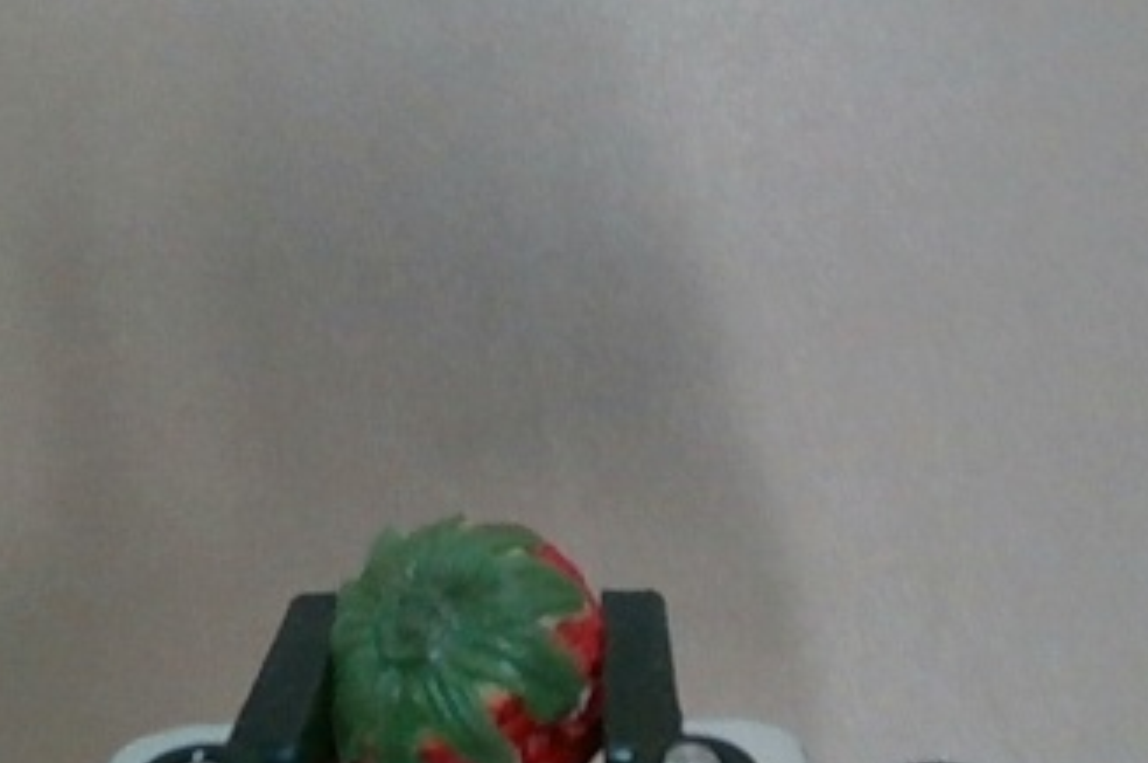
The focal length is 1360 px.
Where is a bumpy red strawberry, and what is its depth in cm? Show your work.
Pixel: (467, 635)
Edge pixels: (334, 672), (600, 672)
Apparent size = 600 − 334 = 266 px
Real size ≈ 2.7 cm
Distance = focal length × real size ÷ apparent size = 1360 × 2.7 ÷ 266 = 13.8 cm
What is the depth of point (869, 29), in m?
0.25
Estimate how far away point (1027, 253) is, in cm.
23.4
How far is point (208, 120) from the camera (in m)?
0.26
